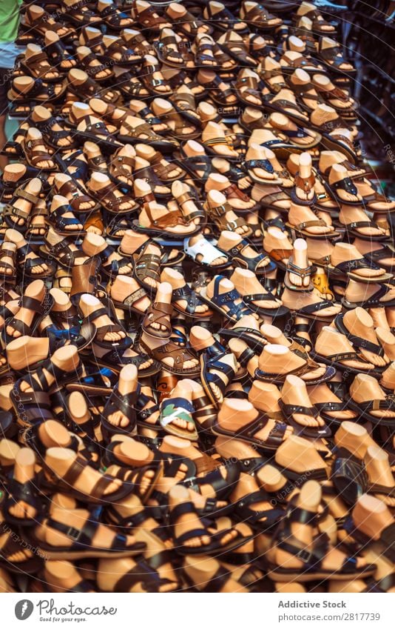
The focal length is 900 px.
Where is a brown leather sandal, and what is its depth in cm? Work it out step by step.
Position in the image: (165, 224)
Opposite edges: (133, 223), (200, 226)
Span in pixels = √((200 − 133)² + (226 − 223)²) = 67 px
Physical span ≈ 24.2 cm
Depth = focal length × physical span ÷ span in pixels = 900 × 24.2 ÷ 67 = 325.1 cm
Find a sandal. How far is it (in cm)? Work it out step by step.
Position in the image: (83, 538)
Opposite edges: (32, 533), (144, 547)
Span in pixels = √((144 − 32)² + (547 − 533)²) = 113 px
Physical span ≈ 30.8 cm
Depth = focal length × physical span ÷ span in pixels = 900 × 30.8 ÷ 113 = 245.3 cm
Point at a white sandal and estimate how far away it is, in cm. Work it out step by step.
Position in the image: (205, 253)
Opposite edges: (183, 243), (229, 264)
Span in pixels = √((229 − 183)² + (264 − 243)²) = 51 px
Physical span ≈ 17.9 cm
Depth = focal length × physical span ÷ span in pixels = 900 × 17.9 ÷ 51 = 315.9 cm
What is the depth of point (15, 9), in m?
3.993
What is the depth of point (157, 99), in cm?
365.4
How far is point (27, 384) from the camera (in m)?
2.720
